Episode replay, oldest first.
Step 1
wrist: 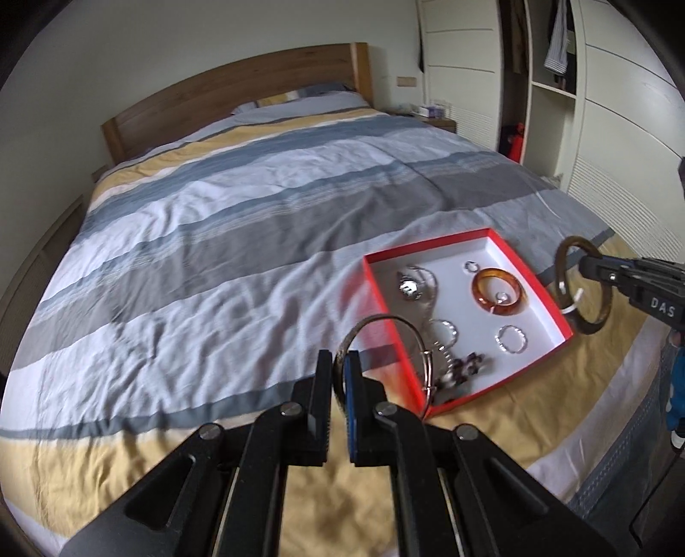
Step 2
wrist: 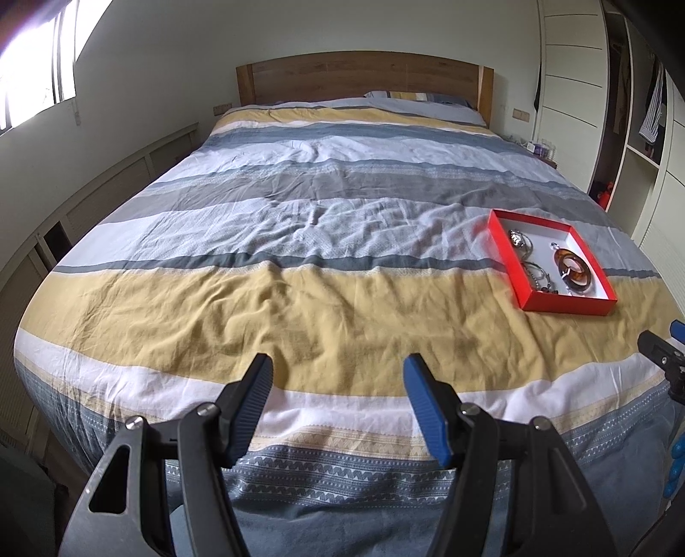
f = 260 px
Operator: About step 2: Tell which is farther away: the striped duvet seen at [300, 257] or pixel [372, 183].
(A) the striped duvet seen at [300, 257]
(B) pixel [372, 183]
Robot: B
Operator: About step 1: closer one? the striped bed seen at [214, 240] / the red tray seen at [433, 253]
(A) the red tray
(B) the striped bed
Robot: A
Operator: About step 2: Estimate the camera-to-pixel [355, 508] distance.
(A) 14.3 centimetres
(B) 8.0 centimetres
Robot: A
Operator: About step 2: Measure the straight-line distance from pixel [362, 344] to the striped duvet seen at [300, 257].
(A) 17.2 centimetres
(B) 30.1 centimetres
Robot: A
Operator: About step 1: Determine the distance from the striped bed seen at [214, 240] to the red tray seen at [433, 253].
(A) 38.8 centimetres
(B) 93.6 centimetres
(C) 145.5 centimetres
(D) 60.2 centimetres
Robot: A
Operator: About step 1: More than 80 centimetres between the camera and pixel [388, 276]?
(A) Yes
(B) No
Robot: B
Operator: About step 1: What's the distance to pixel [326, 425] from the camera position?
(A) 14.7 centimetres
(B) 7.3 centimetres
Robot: B
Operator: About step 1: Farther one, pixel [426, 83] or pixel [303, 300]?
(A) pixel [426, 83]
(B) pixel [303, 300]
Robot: A
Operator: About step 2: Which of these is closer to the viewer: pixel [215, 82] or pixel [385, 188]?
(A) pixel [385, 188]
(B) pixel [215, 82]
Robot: A
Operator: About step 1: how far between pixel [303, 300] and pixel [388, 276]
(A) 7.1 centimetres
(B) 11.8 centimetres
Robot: B
